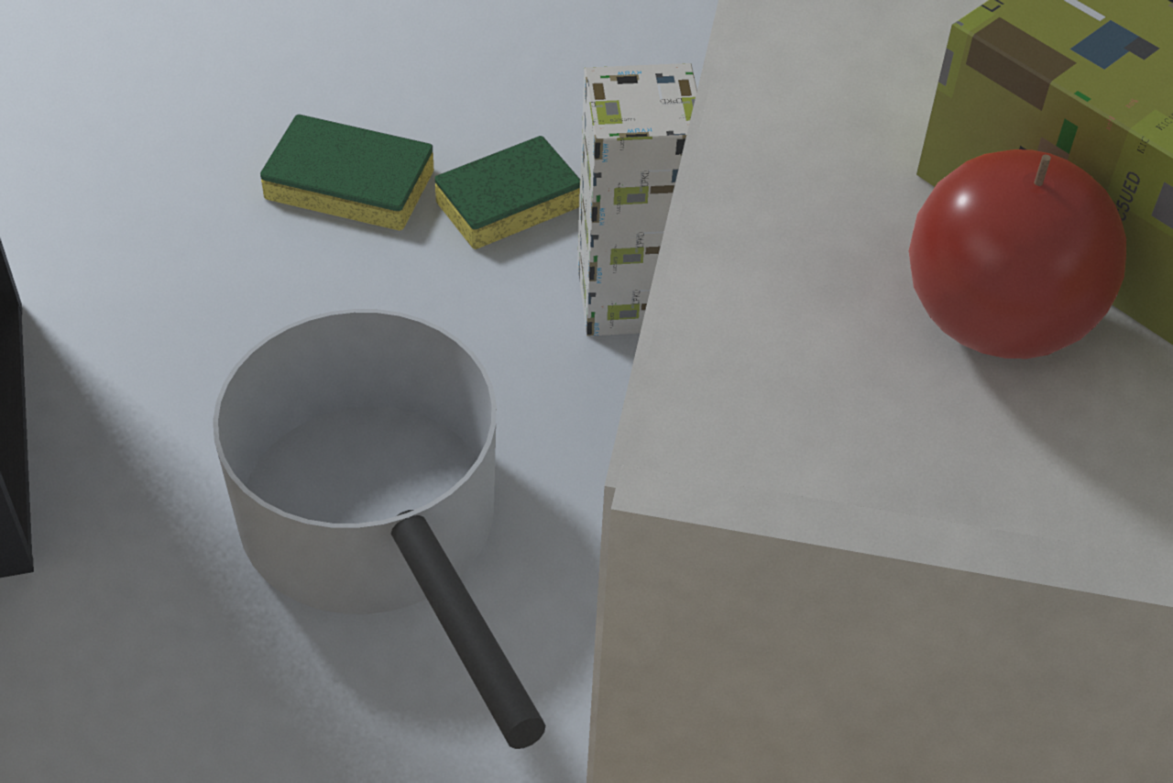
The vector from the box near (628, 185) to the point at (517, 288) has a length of 6.6 inches.
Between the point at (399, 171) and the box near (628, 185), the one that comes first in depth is the box near (628, 185).
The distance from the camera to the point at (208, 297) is 48.5 inches.
